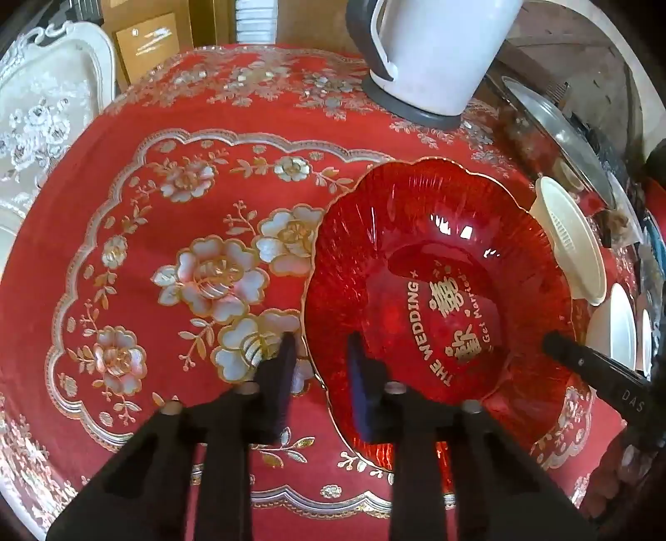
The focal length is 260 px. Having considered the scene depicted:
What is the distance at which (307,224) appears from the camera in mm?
173

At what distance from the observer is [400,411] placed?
0.221ft

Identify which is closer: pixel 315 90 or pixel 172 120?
pixel 172 120

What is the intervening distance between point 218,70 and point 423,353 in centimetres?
41.4

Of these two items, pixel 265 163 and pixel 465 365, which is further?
pixel 265 163

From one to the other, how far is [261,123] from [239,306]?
0.175 metres

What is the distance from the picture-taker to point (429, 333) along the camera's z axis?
0.150 meters

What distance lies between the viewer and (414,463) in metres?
0.046

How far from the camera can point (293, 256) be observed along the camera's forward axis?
0.162m

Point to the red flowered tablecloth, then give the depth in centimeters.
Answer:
(137, 174), 17.6 centimeters

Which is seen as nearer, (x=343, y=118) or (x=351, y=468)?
(x=351, y=468)

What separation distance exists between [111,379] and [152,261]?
8.7 centimetres

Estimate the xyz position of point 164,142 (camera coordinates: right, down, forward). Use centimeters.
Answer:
(-15.2, -12.7, 19.2)

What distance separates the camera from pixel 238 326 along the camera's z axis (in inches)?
5.59

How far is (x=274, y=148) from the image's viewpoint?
0.651ft

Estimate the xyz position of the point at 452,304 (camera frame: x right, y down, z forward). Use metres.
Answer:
(0.090, 0.021, 0.159)

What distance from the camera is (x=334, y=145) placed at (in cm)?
20.7

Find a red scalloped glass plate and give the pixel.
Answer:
(417, 271)

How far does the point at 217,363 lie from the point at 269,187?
0.127 meters

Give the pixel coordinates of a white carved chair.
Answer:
(42,105)
